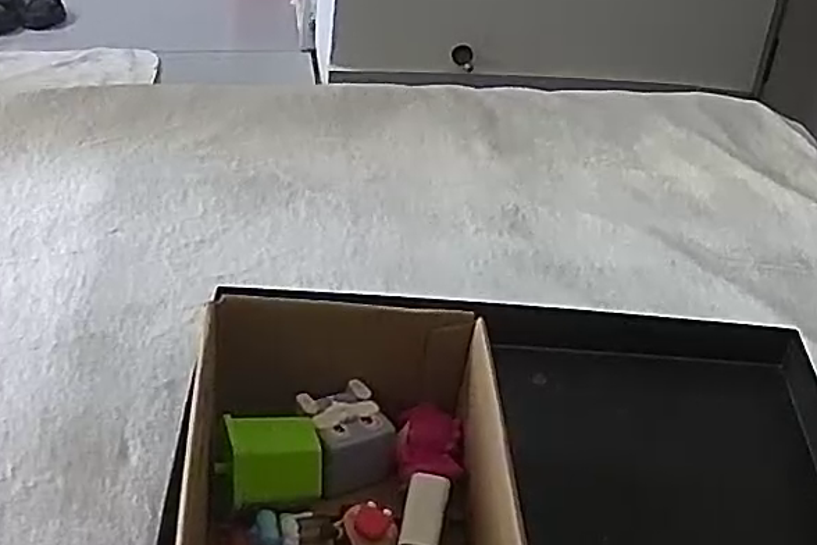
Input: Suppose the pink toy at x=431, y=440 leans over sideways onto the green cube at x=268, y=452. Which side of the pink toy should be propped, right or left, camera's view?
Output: left
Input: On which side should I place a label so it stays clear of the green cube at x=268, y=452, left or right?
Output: right
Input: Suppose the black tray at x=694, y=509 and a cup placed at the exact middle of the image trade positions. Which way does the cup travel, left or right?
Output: right
